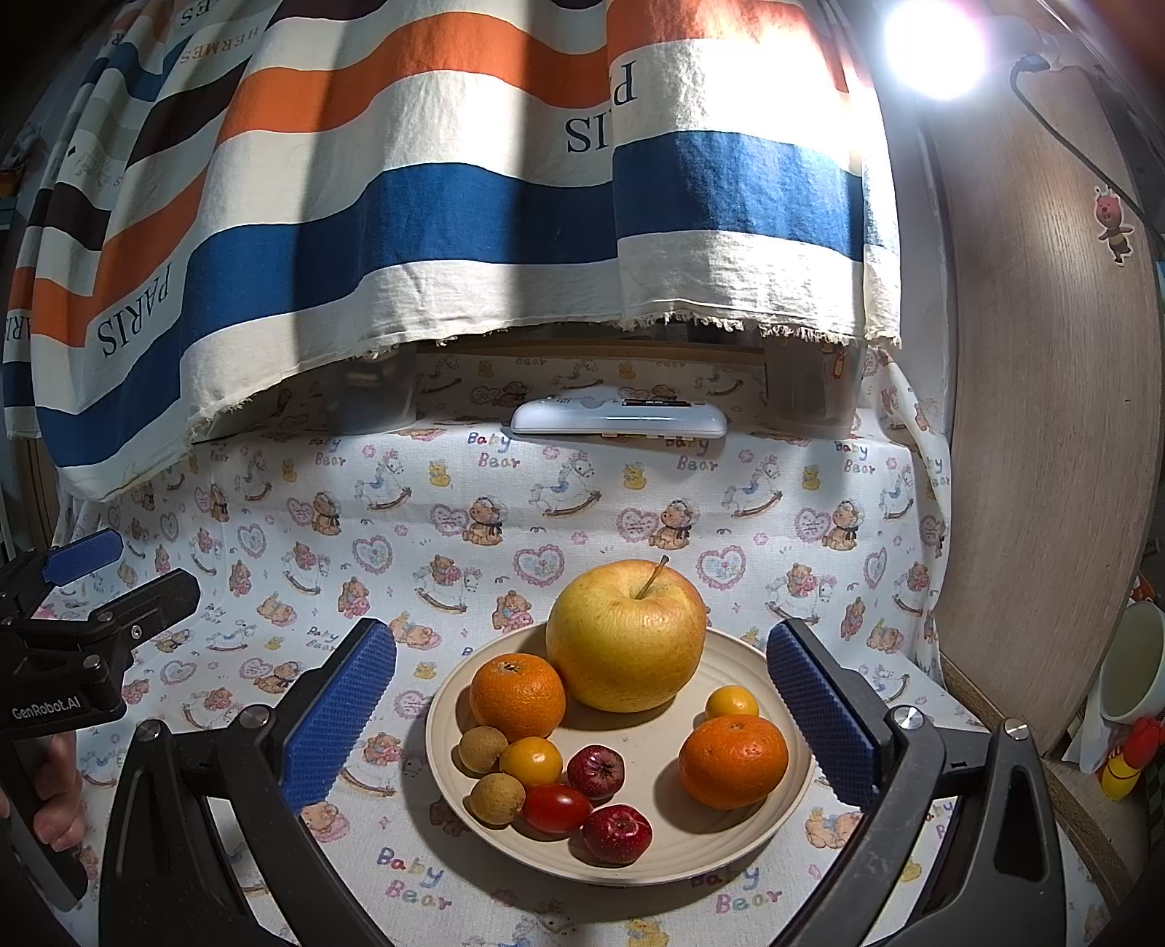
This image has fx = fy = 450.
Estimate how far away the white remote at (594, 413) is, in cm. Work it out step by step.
Actual size: about 13.6 cm
Edge pixels: (515, 411), (725, 417)
Apparent size = sqrt((725 - 515)^2 + (417 - 411)^2) = 210 px
Depth = focal length * actual size / apparent size = 450 * 13.6 / 210 = 29.1 cm
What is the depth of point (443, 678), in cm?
26.1
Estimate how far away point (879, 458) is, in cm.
28.8
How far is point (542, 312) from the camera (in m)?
0.30
